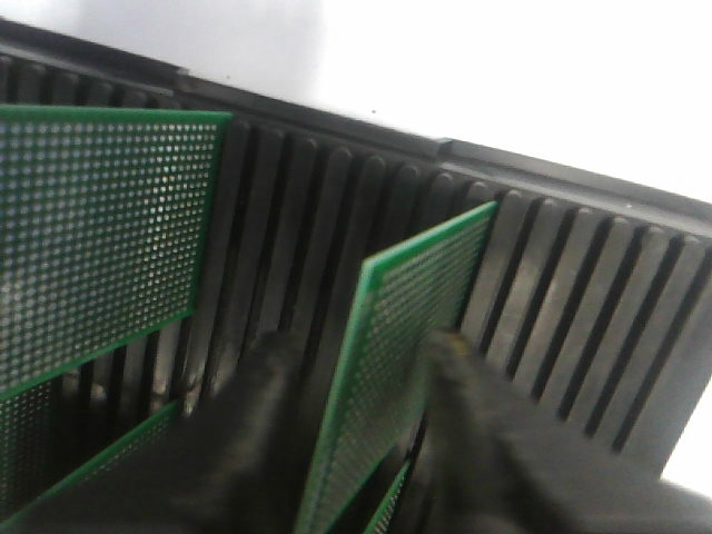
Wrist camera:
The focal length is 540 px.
Guess how far the spot at pixel column 391, row 170 is from the lens.
5.7 inches.
Say whether the spot at pixel column 624, row 226 sits closer to the lens than the spot at pixel column 149, row 505 does.
No.
How far is the spot at pixel column 476, row 297 from me, looking through this camera?
5.9 inches.
Tell me how far into the scene the spot at pixel column 493, row 240 sits, measured from the camera.
5.7 inches.
Could you estimate how far the spot at pixel column 215, row 170 is from the camera?
5.8 inches.
What distance separates the spot at pixel column 624, row 226 from the spot at pixel column 149, row 505?
5.0 inches.
Can you tell if the spot at pixel column 658, row 302 is more than 10 inches away from the camera?
No.
